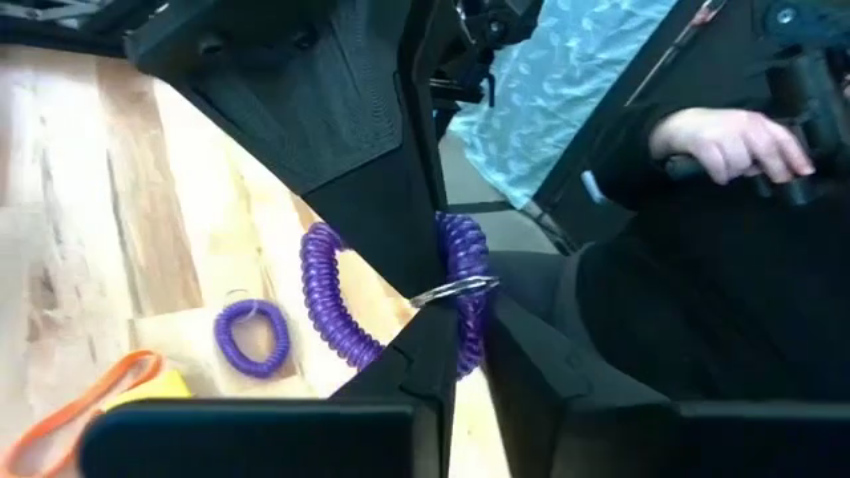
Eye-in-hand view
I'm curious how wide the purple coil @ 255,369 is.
5.4 centimetres

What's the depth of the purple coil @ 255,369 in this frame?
26.7 centimetres

